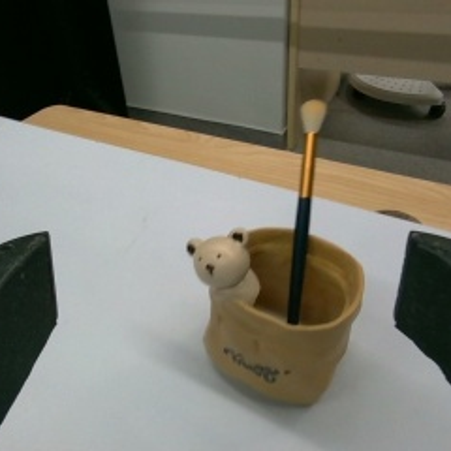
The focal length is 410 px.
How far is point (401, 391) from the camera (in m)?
0.231
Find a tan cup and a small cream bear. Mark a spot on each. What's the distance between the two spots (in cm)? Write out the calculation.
Tan cup: pixel (279, 356), depth: about 20.0 cm
Small cream bear: pixel (220, 258), depth: about 19.0 cm
Gap in the image plane: about 5.7 cm
Depth gap = 20.0 - 19.0 = 1.0 cm
Straight-line distance = sqrt(gap in the image plane^2 + depth gap^2) = sqrt(5.7^2 + 1.0^2) = 5.8 cm
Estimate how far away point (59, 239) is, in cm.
37.2
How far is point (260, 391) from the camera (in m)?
0.240
